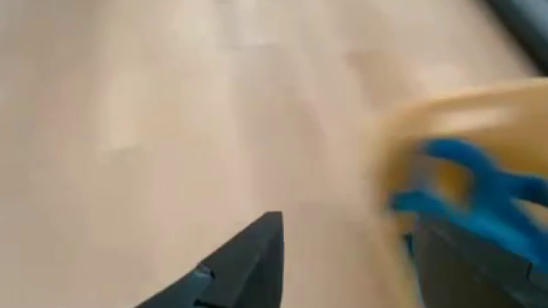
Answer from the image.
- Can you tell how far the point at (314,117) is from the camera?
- 30.6 centimeters.
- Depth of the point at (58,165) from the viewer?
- 28.9 centimeters.
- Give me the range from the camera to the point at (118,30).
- 36.7 centimeters.
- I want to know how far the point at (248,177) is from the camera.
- 27.9 centimeters.
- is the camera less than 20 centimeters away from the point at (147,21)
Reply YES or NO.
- NO.
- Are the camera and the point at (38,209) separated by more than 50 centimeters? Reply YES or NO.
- NO.
